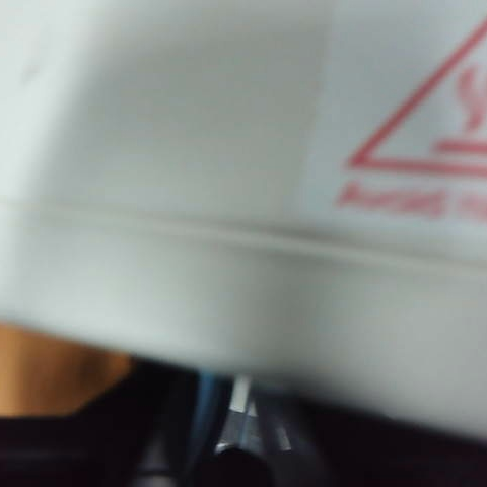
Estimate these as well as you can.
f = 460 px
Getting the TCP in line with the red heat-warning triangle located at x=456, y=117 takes five centimetres to the right and six centimetres up.
